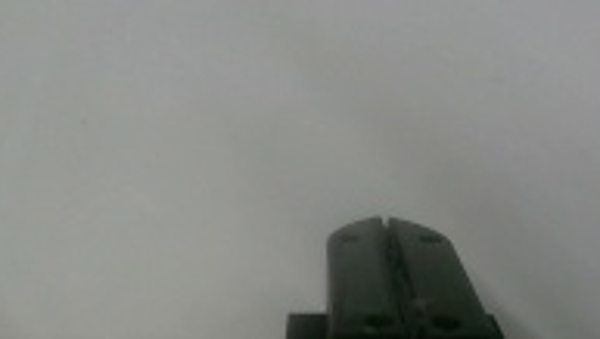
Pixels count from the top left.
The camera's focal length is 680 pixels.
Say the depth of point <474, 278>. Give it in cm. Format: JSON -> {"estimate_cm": 13.3}
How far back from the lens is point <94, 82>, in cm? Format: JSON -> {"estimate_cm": 17.2}
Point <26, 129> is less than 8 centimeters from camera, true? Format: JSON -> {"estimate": false}
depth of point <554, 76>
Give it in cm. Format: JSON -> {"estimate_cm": 15.9}
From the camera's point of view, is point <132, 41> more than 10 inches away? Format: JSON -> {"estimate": false}
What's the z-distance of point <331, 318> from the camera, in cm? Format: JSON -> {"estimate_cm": 8.2}
